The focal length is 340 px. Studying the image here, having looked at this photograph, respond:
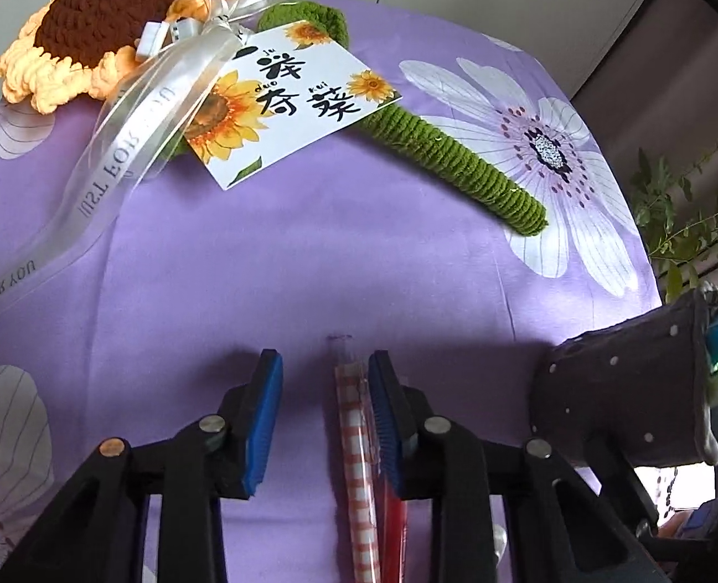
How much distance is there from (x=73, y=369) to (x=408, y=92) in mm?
257

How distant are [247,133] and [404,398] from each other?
4.83 inches

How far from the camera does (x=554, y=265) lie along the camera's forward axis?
187 millimetres

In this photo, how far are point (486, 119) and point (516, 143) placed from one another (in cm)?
2.9

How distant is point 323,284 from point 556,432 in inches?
4.99

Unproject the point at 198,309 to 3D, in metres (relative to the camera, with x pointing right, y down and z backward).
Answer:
(-0.065, 0.008, -0.127)

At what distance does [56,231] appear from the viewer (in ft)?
0.376

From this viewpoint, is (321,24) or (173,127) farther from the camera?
(321,24)

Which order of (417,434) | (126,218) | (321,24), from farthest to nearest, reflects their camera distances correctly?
(321,24) > (126,218) > (417,434)

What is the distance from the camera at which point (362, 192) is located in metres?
0.167

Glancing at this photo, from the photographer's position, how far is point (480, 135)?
0.701 feet

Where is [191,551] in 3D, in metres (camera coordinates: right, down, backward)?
(-0.028, 0.046, -0.041)

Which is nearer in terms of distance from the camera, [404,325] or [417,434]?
[417,434]

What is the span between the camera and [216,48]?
4.42 inches

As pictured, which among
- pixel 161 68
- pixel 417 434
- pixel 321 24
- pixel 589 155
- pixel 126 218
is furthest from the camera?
pixel 589 155

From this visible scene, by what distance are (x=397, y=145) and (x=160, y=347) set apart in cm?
15.2

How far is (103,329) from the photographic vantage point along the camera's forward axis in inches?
4.39

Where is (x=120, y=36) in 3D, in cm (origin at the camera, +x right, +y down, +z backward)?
(-13.8, -15.0, -12.0)

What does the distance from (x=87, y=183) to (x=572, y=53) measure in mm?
858

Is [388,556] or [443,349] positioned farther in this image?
[443,349]

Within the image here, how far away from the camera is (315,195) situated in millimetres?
160

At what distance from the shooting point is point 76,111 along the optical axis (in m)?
0.142

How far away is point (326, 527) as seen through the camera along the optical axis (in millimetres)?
109
